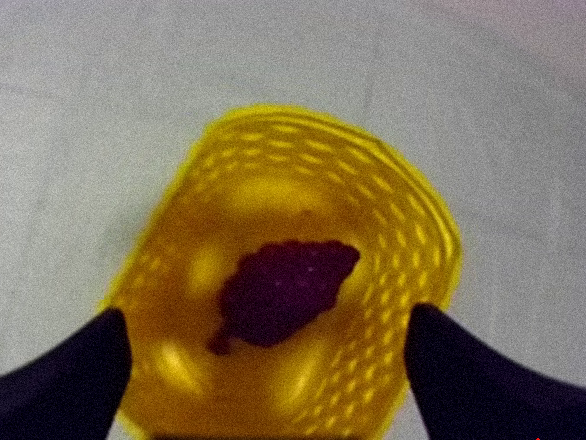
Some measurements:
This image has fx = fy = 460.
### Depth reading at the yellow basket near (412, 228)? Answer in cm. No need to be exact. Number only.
29

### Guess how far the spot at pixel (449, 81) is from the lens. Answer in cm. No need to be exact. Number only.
40

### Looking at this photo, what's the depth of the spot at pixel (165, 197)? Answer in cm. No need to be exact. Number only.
23

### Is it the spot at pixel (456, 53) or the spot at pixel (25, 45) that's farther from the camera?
spot at pixel (456, 53)

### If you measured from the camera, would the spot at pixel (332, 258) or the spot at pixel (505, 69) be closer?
spot at pixel (332, 258)

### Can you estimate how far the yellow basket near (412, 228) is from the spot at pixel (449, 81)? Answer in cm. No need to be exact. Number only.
19

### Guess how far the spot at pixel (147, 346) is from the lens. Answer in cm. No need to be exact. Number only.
29

